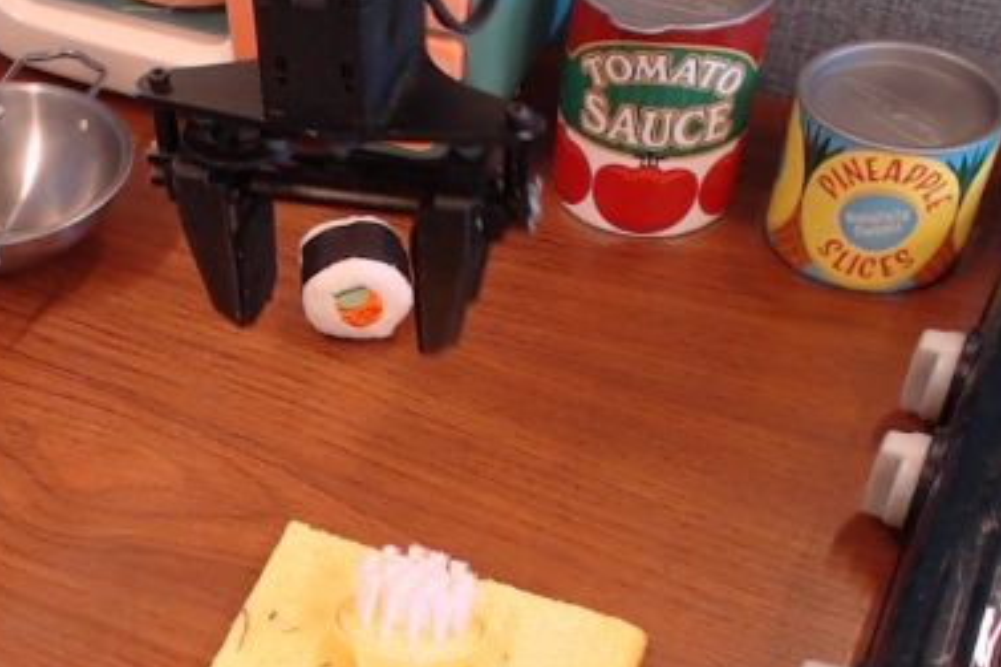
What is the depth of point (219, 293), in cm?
42.9
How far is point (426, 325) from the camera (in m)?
0.412
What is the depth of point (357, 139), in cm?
38.3
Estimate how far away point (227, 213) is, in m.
0.411
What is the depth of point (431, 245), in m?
0.393
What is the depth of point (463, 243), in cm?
38.9
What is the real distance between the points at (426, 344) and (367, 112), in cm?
6.5
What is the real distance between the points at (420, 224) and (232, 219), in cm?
5.3
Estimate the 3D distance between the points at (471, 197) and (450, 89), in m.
0.030
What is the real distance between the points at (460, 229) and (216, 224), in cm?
6.5
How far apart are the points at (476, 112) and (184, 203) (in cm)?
7.8
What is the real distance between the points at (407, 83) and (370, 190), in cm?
2.7
